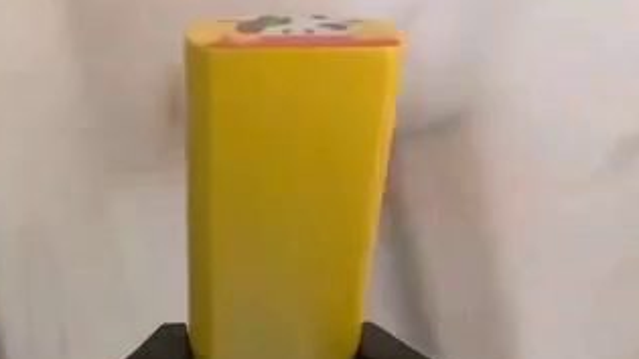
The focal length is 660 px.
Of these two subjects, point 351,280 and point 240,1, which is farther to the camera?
point 240,1

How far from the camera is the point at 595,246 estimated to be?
0.681 ft

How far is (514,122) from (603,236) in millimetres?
44

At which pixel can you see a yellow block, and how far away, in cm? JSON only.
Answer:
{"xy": [291, 256], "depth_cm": 8.2}

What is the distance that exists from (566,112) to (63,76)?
0.14m

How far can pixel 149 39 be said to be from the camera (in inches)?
7.21

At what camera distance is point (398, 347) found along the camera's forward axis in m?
0.09

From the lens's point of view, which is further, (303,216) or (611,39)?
(611,39)

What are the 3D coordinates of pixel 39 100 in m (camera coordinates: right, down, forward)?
(-0.082, -0.024, 0.184)

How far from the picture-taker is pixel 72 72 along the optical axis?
0.18 m

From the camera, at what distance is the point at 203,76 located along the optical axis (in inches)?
2.90

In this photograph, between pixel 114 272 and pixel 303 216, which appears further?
pixel 114 272

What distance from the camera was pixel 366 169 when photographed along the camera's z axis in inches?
3.13

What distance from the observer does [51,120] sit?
18.5cm

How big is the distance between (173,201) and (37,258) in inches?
1.88

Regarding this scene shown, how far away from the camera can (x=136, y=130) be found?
0.19 metres

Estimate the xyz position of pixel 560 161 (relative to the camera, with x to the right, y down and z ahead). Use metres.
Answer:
(0.067, -0.005, 0.201)

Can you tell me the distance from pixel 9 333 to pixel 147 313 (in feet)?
0.15
